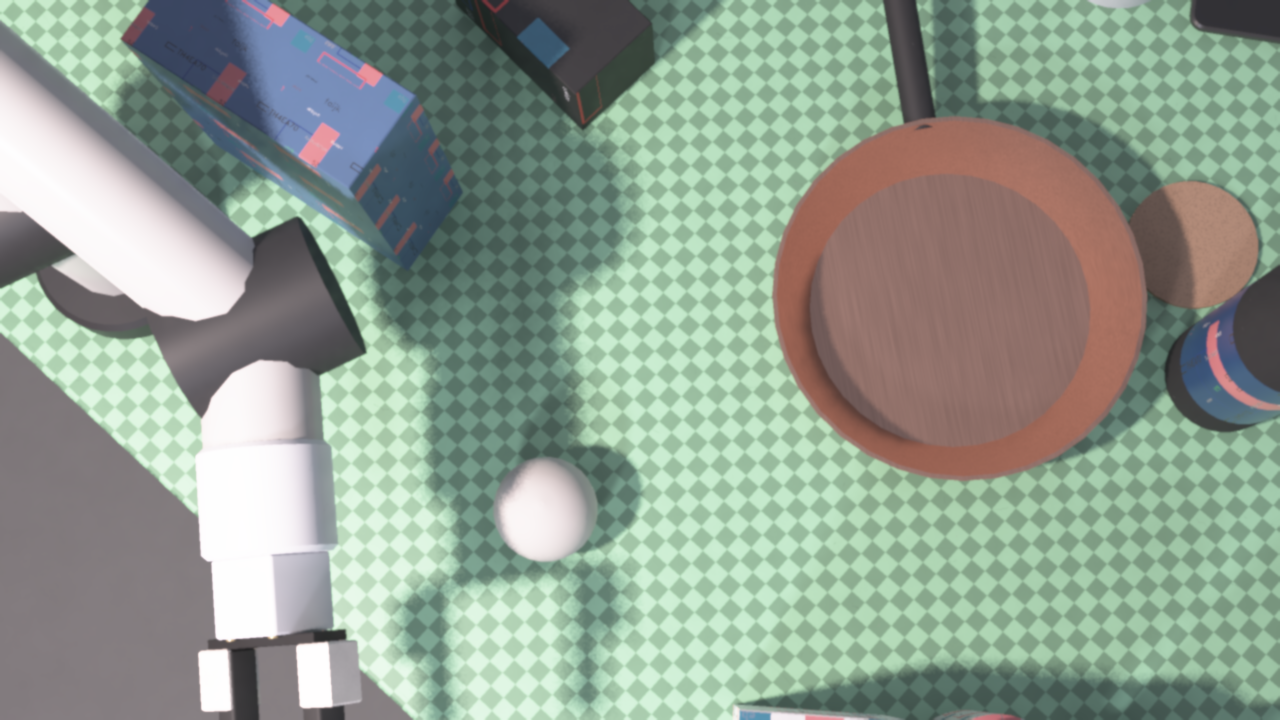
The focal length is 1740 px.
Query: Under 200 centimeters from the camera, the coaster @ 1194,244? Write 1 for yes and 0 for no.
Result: 1
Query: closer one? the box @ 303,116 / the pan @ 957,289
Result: box
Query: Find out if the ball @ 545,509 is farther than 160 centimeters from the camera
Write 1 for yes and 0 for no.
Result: 0
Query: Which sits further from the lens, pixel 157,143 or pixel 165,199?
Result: pixel 157,143
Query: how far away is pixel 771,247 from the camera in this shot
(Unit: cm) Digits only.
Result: 117.8
